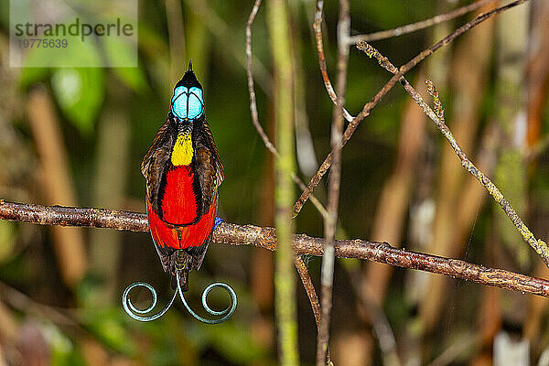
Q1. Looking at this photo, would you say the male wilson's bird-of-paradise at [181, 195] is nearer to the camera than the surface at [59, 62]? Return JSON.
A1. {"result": true}

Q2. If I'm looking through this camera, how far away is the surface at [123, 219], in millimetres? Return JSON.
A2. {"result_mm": 637}

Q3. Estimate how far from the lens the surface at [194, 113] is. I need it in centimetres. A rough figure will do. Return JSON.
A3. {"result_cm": 58}

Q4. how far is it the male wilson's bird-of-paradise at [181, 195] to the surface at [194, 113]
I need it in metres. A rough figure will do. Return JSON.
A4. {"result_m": 0.05}

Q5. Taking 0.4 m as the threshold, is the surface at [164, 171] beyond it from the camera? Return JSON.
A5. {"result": true}

